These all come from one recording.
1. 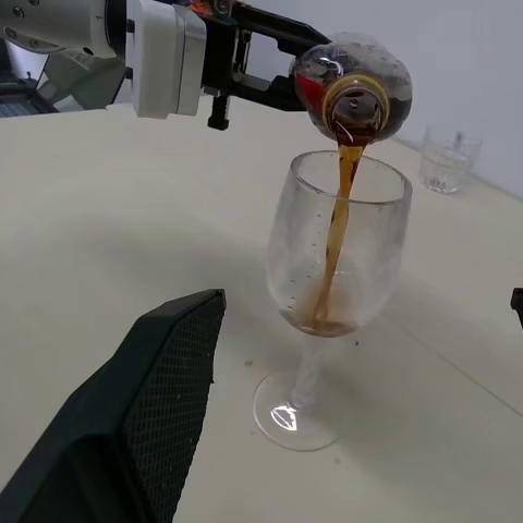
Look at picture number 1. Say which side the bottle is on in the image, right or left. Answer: right
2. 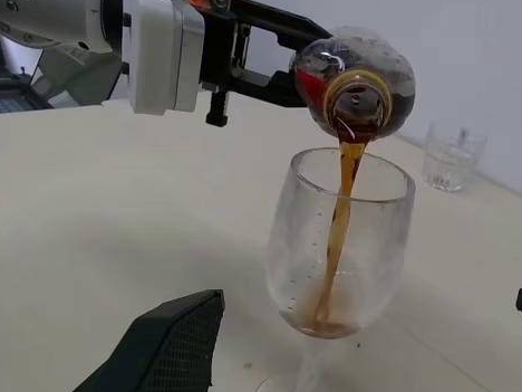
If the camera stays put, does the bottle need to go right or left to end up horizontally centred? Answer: left
